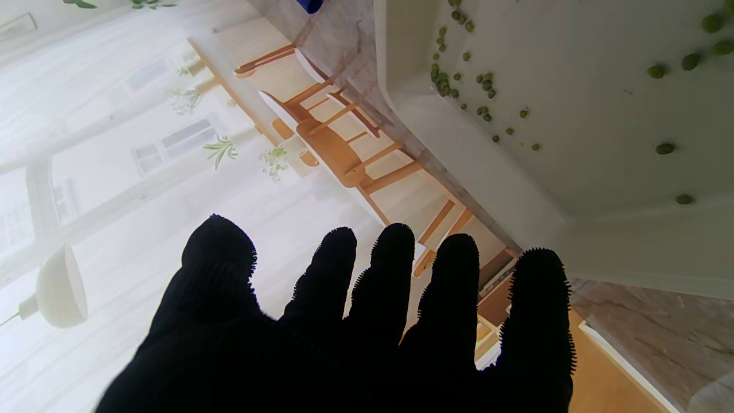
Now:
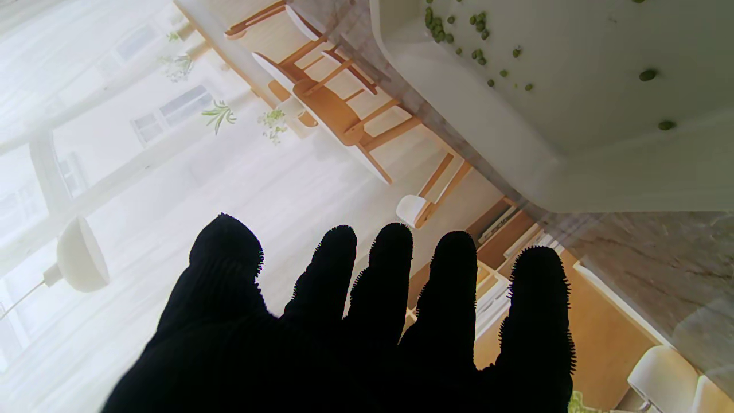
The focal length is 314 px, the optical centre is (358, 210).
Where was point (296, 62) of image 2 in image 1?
[301, 102]
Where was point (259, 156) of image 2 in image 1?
[257, 193]
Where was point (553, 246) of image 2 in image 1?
hidden
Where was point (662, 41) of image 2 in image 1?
[681, 117]
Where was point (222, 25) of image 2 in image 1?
[232, 64]
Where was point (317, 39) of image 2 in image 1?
[324, 81]
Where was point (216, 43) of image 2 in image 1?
[225, 80]
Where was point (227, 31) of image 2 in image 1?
[237, 69]
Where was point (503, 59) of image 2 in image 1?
[509, 118]
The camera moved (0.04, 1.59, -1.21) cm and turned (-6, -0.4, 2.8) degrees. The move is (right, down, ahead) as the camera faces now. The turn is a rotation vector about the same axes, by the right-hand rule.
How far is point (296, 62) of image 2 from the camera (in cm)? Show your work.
Same point in image 1: (301, 102)
Lens distortion: small
Without the rotation = (301, 102) rotated by (6, 0.4, -2.8) degrees = (295, 67)
Parallax in y = 67 - 62 = 5 px, too small to triangulate
Depth ≈ 61.3 cm
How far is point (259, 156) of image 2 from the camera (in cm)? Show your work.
Same point in image 1: (257, 193)
Lens distortion: small
Without the rotation = (257, 193) rotated by (6, 0.4, -2.8) degrees = (257, 165)
Parallax in y = 165 - 156 = 9 px, too small to triangulate
Depth ≈ 52.6 cm
